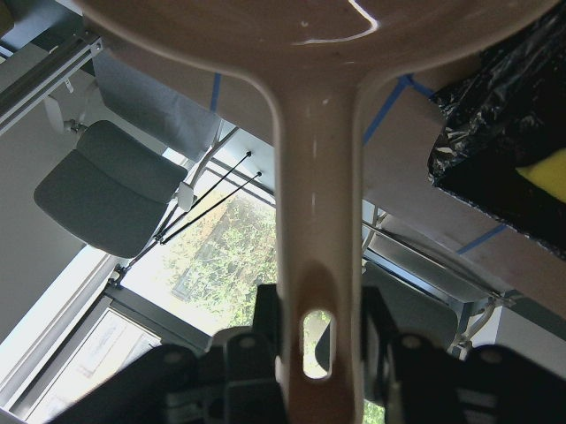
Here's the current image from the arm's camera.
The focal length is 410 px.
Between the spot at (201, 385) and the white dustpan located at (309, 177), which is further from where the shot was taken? The white dustpan located at (309, 177).
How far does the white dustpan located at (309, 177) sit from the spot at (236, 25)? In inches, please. 2.6 in.
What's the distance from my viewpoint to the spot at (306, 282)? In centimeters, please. 13.6 cm.
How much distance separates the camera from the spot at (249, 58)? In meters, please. 0.142 m.
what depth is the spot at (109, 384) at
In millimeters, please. 89 mm.
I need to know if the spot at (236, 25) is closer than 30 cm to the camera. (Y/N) Y.
